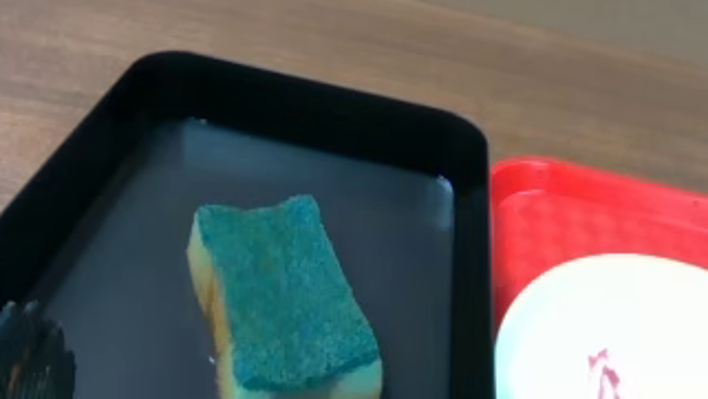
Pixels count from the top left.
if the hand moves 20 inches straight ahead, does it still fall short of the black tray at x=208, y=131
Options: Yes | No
No
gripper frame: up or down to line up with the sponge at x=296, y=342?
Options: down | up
down
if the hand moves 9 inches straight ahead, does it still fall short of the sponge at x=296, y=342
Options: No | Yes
No
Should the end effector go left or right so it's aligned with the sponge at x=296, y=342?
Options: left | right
left
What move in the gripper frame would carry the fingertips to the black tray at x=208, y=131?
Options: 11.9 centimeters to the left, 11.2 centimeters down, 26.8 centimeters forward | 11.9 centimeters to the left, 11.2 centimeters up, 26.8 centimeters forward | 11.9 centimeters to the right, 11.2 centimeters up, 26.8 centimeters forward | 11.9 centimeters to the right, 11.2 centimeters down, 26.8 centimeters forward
11.9 centimeters to the left, 11.2 centimeters down, 26.8 centimeters forward
